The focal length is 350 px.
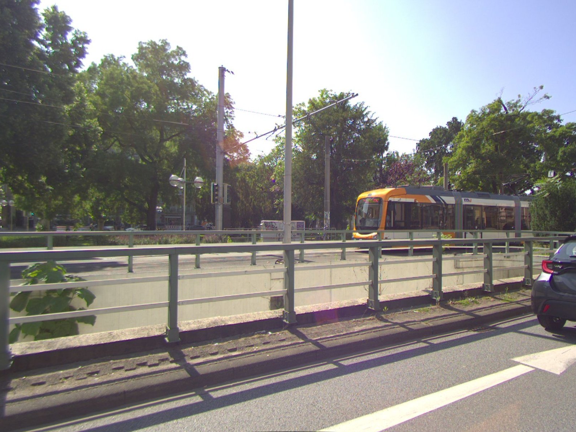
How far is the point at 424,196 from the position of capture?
18596 millimetres

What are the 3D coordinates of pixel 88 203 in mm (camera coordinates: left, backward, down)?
(25003, -44866, -1501)

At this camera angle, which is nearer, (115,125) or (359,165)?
(359,165)

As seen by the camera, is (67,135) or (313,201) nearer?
(67,135)

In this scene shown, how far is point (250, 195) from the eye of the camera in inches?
1732

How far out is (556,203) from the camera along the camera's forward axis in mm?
15058

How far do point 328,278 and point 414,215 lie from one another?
996 cm

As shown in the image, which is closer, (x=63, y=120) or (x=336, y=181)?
(x=63, y=120)

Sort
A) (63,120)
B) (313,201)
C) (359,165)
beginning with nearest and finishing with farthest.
(63,120) < (359,165) < (313,201)

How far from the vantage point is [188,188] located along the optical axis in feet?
141

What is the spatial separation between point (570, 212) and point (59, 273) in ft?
60.2

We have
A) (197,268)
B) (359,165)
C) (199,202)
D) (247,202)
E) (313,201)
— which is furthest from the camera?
(199,202)

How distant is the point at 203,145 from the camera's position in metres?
33.4

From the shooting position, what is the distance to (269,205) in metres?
47.2

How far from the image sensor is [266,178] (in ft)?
174

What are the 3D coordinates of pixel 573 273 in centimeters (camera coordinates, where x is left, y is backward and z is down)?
(-345, -422, 67)

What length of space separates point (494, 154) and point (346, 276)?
35.6 metres

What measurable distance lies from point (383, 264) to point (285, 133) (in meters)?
5.09

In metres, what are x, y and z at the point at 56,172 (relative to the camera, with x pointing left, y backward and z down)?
(12.55, -19.45, -2.25)

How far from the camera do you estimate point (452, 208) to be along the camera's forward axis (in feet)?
64.7

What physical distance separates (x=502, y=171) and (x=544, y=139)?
5978 millimetres

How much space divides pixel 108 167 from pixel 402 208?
2396cm

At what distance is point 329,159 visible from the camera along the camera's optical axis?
28.4 m
